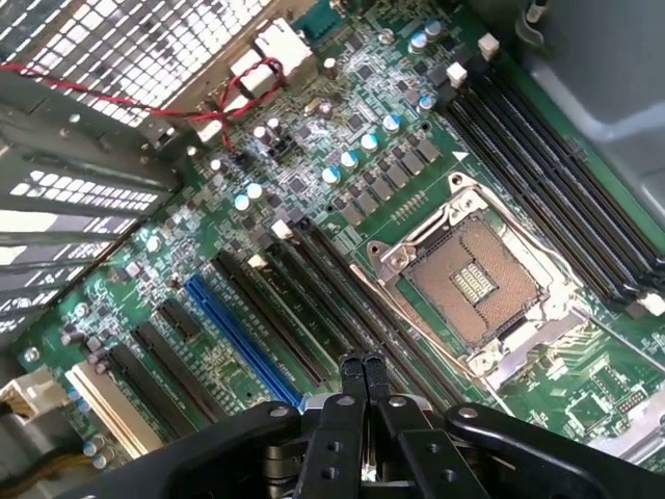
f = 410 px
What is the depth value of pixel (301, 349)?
8.7 in

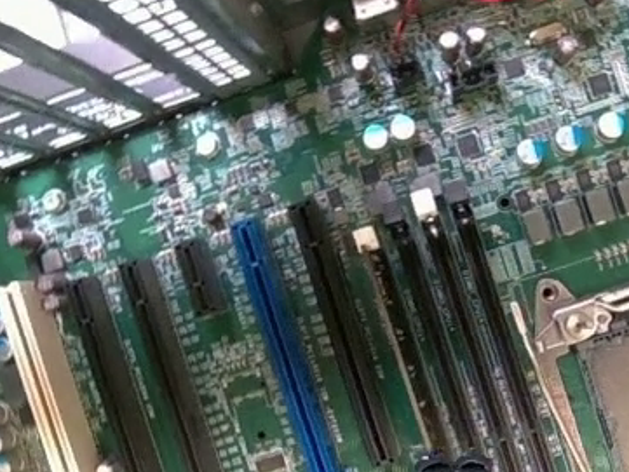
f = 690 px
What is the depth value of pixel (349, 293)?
9.0 in

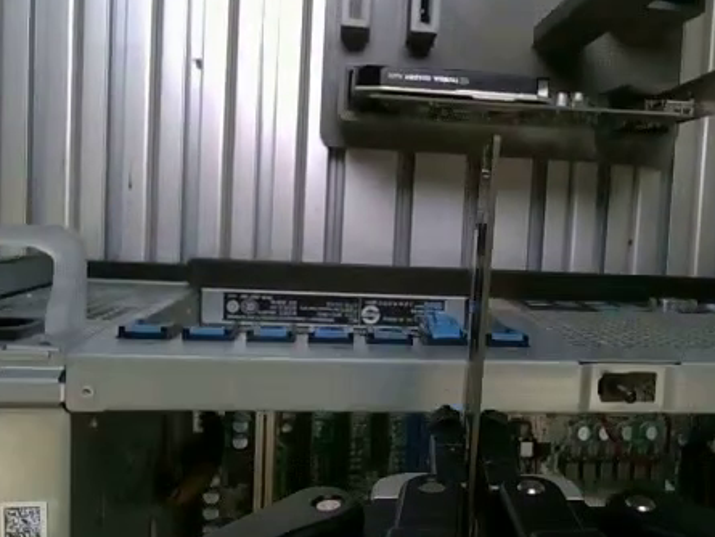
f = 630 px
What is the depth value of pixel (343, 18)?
12.8 in

